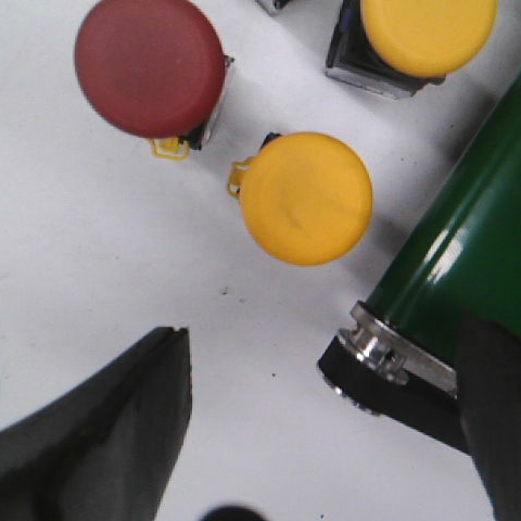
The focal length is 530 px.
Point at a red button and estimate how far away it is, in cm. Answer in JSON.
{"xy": [147, 54], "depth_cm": 13.9}
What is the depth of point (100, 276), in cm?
22.0
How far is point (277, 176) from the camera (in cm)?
14.8
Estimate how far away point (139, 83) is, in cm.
14.0
